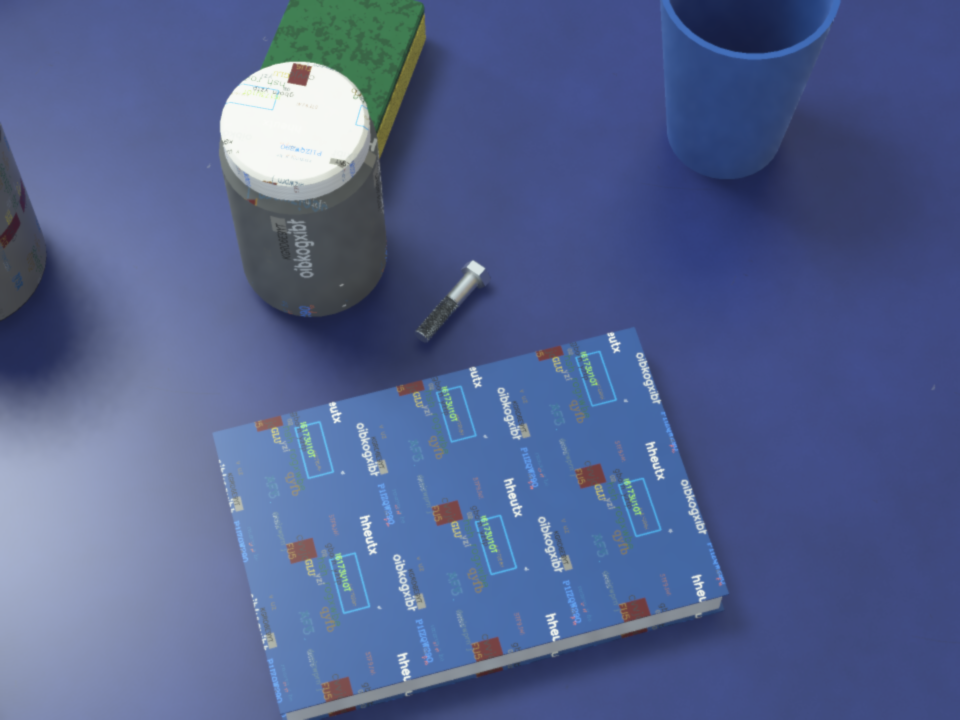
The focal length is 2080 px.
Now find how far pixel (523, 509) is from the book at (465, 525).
2.6 centimeters
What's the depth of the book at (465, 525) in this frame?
89.0 centimeters
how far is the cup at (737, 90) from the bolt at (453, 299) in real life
16.0 centimeters
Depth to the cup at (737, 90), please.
91.1 centimeters
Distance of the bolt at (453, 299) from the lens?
95.2 centimeters
